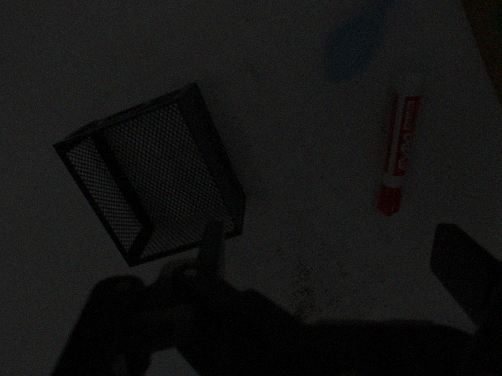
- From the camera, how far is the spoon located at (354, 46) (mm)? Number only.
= 279
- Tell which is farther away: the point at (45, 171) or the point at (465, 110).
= point at (45, 171)
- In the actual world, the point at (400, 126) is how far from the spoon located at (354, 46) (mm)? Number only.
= 70
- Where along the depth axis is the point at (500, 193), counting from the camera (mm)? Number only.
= 319
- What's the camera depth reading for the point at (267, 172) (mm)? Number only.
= 331
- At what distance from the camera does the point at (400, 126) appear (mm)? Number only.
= 293
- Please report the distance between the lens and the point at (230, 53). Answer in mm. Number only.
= 291
